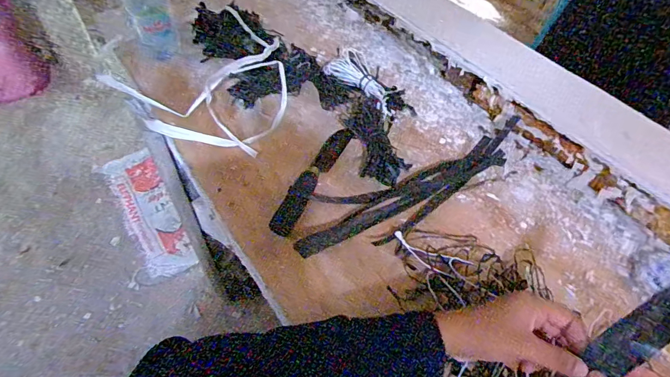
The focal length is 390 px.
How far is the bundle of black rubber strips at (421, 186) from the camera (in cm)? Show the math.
Edge pixels: (294, 244), (505, 160)
Real span across the view ≈ 31.2 cm
Span in pixels = √((505 − 294)² + (244 − 160)²) = 227 px
Distance = focal length × real span / span in pixels = 390 × 31.2 / 227 = 53.6 cm
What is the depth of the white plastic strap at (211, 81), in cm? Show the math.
Edge pixels: (96, 79), (286, 79)
Real span across the view ≈ 29.8 cm
Span in pixels = 286 − 96 = 190 px
Distance = focal length × real span / span in pixels = 390 × 29.8 / 190 = 61.2 cm
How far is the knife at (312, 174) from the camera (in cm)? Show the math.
Edge pixels: (343, 129), (275, 233)
Real span across the view ≈ 16.9 cm
Span in pixels = √((343 − 275)² + (233 − 129)²) = 124 px
Distance = focal length × real span / span in pixels = 390 × 16.9 / 124 = 53.2 cm
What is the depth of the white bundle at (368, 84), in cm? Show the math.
Edge pixels: (327, 62), (394, 113)
Real span across the view ≈ 13.3 cm
Span in pixels = √((394 − 327)² + (113 − 62)²) = 84 px
Distance = focal length × real span / span in pixels = 390 × 13.3 / 84 = 61.8 cm
